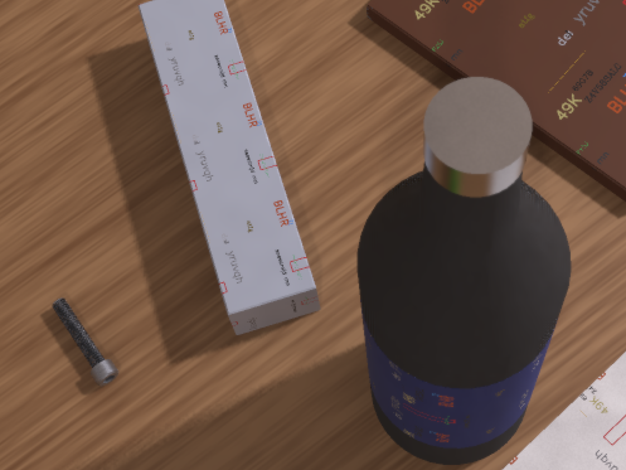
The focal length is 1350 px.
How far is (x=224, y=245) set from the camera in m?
0.655

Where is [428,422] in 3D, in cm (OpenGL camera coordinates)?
(4.9, -7.9, -57.1)

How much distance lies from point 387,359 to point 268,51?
266 mm

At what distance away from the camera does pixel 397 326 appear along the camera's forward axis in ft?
1.555

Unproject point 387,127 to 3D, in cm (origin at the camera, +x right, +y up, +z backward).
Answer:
(3.9, 5.6, -71.1)

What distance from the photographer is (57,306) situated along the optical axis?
679 millimetres

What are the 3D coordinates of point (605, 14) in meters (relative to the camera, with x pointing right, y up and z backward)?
(0.152, 0.115, -0.712)

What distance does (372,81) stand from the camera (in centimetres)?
72.1

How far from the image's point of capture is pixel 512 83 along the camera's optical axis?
2.301 ft

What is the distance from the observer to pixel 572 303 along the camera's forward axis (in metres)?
0.672

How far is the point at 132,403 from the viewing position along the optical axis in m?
0.668

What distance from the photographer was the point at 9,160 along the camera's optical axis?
0.720m

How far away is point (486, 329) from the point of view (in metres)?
0.461
